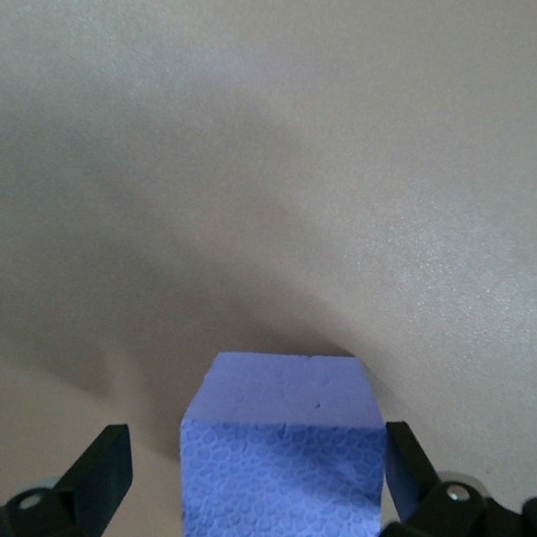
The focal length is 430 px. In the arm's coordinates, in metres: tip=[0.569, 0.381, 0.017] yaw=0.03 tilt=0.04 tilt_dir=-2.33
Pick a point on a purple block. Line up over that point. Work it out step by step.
Purple block: pixel (284, 448)
Going straight down, the gripper lands at: (258, 427)
Offset right in the image ≈ 0.011 m
Offset up in the image ≈ 0.014 m (measured in the arm's xy plane; from this camera angle, the point appears below the landing spot)
Image right, in the arm's axes = (cos(yaw), sin(yaw)) = (cos(0.03), sin(0.03)) = (1.000, 0.030)
Image up, in the arm's axes = (-sin(yaw), cos(yaw)) = (-0.030, 1.000)
Move = offset right · image right + offset up · image up = 0.011 · (1.000, 0.030) + 0.014 · (-0.030, 1.000) = (0.011, 0.014) m
Target = tip + move = (0.569, 0.381) + (0.011, 0.014) = (0.580, 0.395) m
Distance to move = √(0.011² + 0.014²) = 0.018 m
Already lined up (within 0.02 m)? 0.018 < 0.02, so yes
